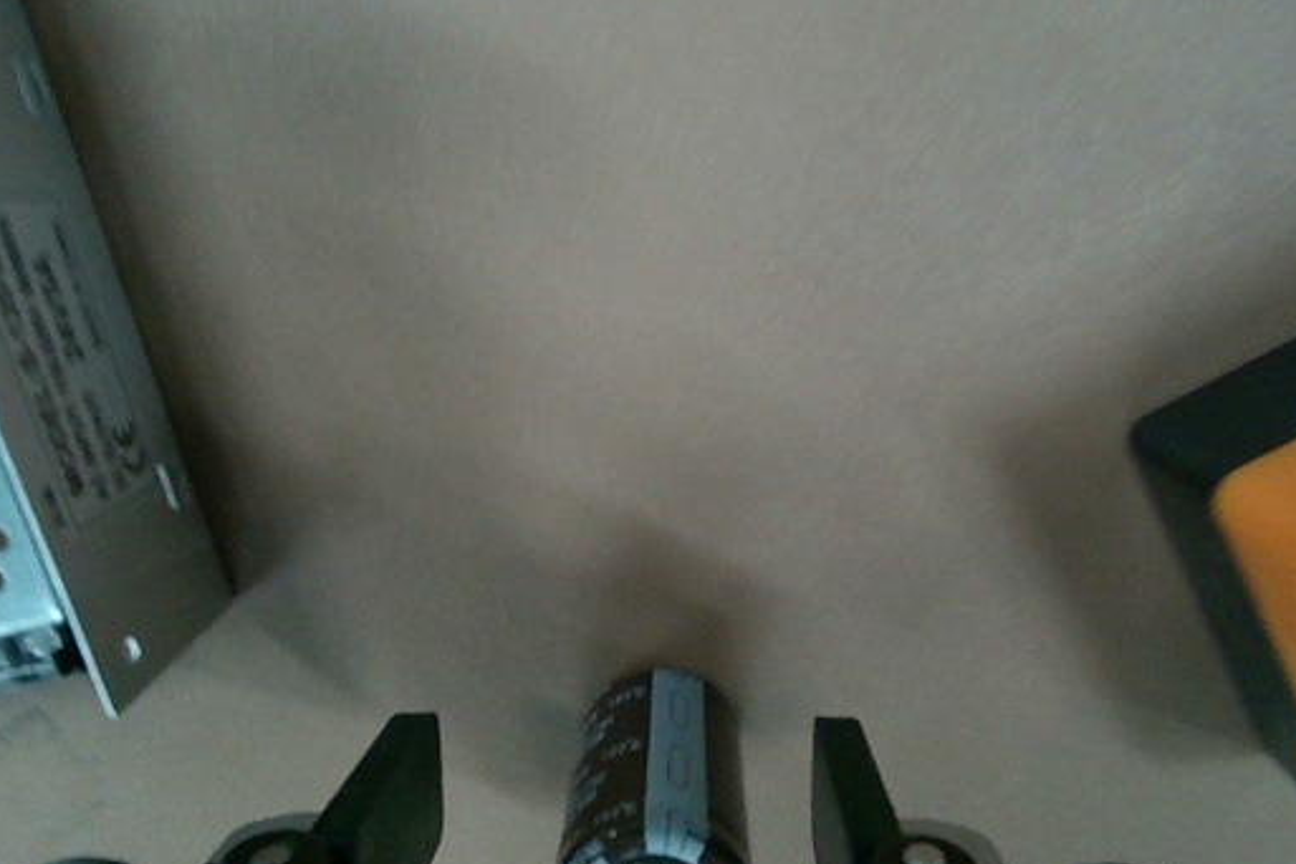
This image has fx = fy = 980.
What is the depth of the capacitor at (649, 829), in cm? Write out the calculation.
Actual span: about 2.5 cm
Edge pixels: (564, 829), (736, 829)
Span in the image = 736 - 564 = 172 px
Depth = focal length * actual span / span in the image = 980 * 2.5 / 172 = 14.2 cm
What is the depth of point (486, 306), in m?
0.16
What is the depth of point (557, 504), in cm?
16.7
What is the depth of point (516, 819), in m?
0.18
